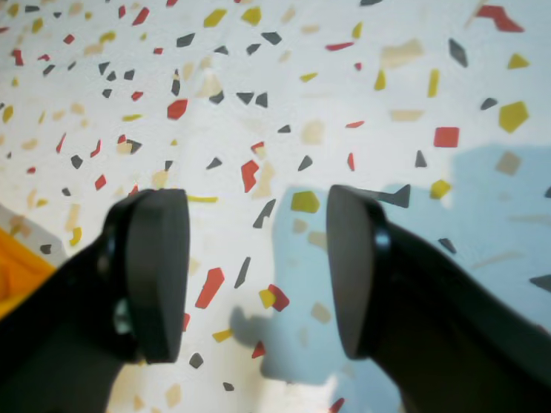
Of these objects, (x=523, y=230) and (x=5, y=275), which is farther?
(x=5, y=275)

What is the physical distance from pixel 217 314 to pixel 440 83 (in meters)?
0.143

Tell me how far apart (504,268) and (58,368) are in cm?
15.2

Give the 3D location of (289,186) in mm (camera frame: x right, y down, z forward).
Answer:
(6, -9, 194)

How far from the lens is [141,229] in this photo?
0.269 ft

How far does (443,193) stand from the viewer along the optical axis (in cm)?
17.1

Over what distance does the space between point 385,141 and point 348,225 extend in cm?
9.8

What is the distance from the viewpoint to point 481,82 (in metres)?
0.178

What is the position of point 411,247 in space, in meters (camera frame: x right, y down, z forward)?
(0.027, 0.008, 0.084)

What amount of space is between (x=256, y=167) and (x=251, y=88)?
4.5 cm

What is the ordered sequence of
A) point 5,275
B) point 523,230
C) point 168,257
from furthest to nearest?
point 5,275, point 523,230, point 168,257

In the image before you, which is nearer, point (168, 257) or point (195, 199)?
point (168, 257)

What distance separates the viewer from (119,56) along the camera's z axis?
0.255 m

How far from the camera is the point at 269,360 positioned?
0.568 feet

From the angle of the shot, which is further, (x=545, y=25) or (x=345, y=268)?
(x=545, y=25)

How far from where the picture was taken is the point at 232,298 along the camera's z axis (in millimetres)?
187

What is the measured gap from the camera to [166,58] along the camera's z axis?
24.1cm

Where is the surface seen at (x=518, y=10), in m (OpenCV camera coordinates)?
(0.103, -0.083, 0.181)

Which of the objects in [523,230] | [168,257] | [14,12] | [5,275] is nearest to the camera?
[168,257]

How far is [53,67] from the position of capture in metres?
0.275

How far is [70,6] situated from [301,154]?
0.218 metres

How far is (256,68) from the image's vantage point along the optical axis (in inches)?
8.60

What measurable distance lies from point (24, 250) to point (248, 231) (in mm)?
140
